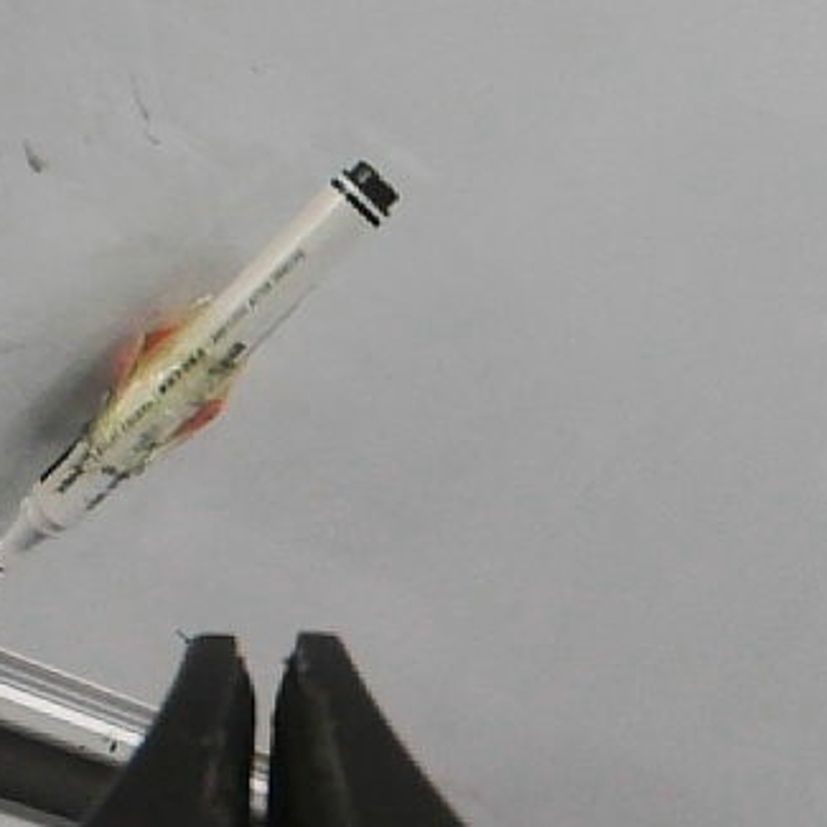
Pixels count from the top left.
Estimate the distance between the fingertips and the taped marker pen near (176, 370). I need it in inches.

6.8

